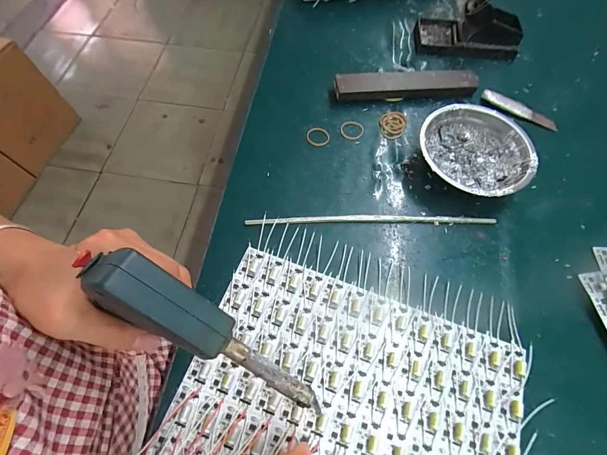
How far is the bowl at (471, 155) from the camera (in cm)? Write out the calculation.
Edge pixels: (420, 150), (536, 150)
Real span parallel to the image plane ≈ 13.7 cm
Span in pixels = 536 - 420 = 116 px
Focal length ≈ 310 px
Depth = focal length * real span / span in pixels = 310 * 13.7 / 116 = 36.6 cm
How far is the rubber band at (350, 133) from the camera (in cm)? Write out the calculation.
Edge pixels: (339, 130), (364, 130)
Real span parallel to the image plane ≈ 3.2 cm
Span in pixels = 364 - 339 = 25 px
Depth = focal length * real span / span in pixels = 310 * 3.2 / 25 = 39.7 cm
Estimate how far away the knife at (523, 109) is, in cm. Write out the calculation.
Edge pixels: (481, 93), (556, 126)
Real span parallel to the image plane ≈ 11.1 cm
Span in pixels = sqrt((556 - 481)^2 + (126 - 93)^2) = 82 px
Depth = focal length * real span / span in pixels = 310 * 11.1 / 82 = 42.0 cm
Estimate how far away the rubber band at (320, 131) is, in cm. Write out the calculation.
Edge pixels: (305, 137), (329, 137)
Real span parallel to the image plane ≈ 3.1 cm
Span in pixels = 329 - 305 = 24 px
Depth = focal length * real span / span in pixels = 310 * 3.1 / 24 = 40.0 cm
